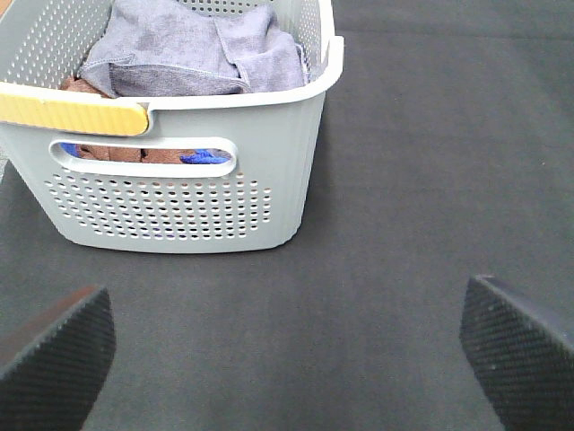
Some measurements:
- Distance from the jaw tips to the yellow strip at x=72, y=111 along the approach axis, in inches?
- Moving straight along its axis, the tool tip reaches the level of the yellow strip at x=72, y=111 after 6.3 in.
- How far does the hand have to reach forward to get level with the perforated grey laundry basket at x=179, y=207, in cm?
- The approach depth from the fingertips to the perforated grey laundry basket at x=179, y=207 is about 22.0 cm.
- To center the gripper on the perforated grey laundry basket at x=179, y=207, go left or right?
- Relative to the gripper, the perforated grey laundry basket at x=179, y=207 is on the left.
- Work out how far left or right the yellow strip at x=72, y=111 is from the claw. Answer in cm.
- The left/right gap between the gripper fingers and the yellow strip at x=72, y=111 measures 12.1 cm left.
